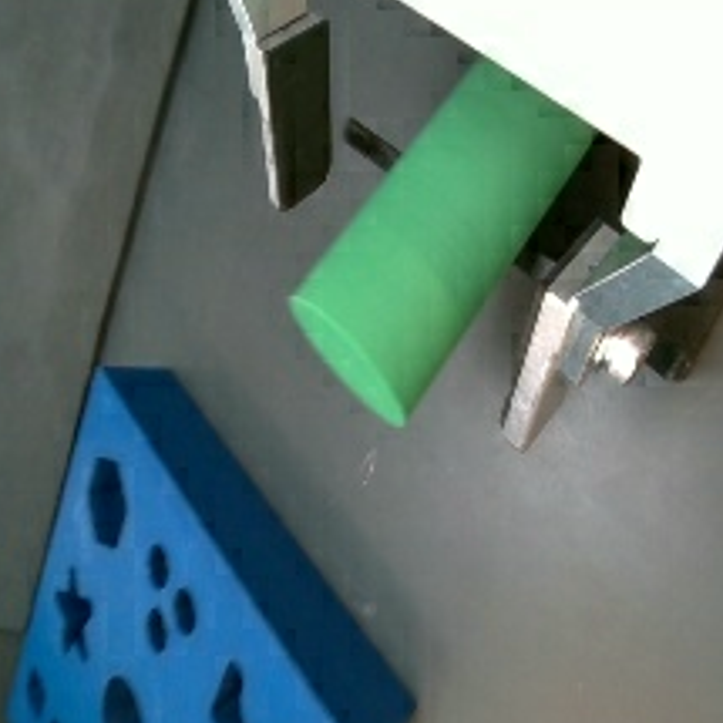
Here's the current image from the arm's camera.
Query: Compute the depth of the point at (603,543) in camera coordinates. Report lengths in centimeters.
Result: 20.5 cm.
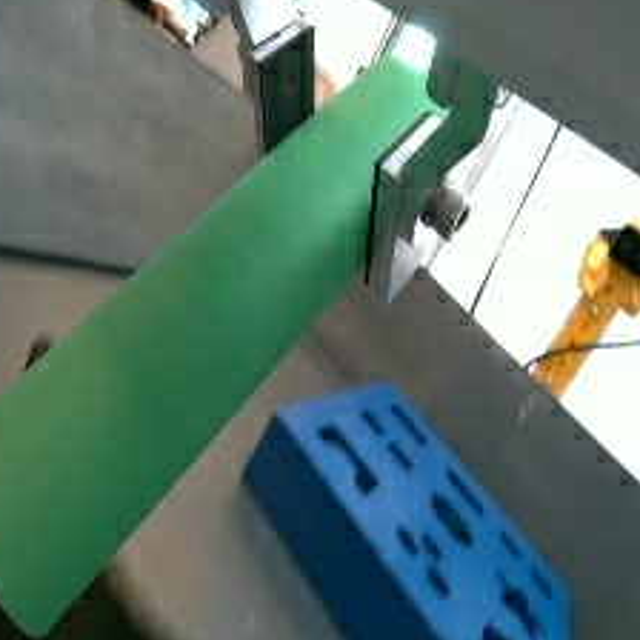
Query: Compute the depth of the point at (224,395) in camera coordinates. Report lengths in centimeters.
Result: 10.7 cm.
